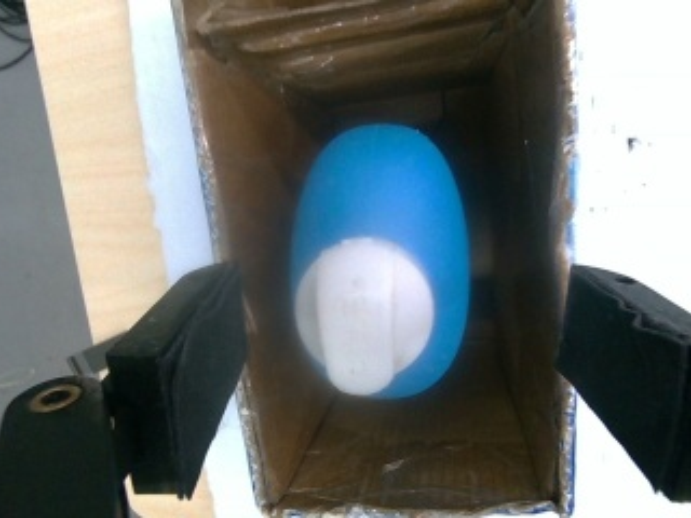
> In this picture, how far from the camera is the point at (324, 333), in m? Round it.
Depth: 0.10m.
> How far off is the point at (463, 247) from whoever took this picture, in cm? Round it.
The depth is 13cm.
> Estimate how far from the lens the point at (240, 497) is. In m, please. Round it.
About 0.36m from the camera.
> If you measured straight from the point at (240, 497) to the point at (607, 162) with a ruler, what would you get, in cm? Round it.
The distance is about 35cm.
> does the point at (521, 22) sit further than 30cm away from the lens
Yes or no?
no
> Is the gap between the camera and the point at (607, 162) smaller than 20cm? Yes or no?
no
